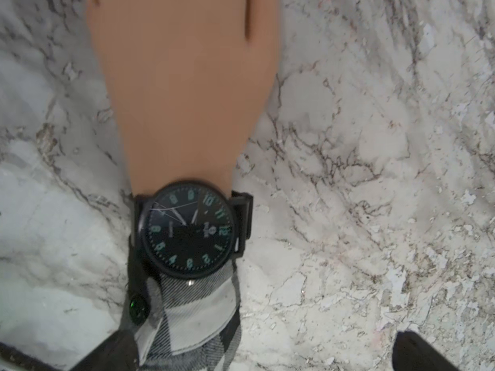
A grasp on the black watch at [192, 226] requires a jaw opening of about 0.05 m.
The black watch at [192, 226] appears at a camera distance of 0.12 m.
